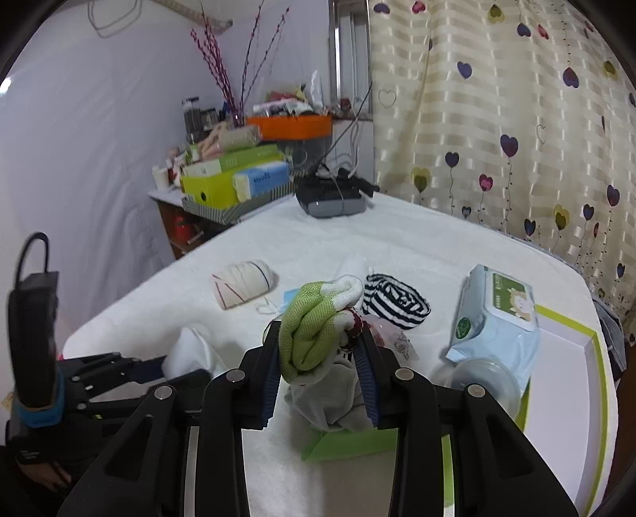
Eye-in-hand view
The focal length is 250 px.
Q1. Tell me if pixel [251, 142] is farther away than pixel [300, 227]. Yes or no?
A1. Yes.

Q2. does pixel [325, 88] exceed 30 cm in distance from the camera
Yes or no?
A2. Yes.

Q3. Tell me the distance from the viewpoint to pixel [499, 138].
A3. 46.7 cm.

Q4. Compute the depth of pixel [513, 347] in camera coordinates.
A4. 15.9 cm.

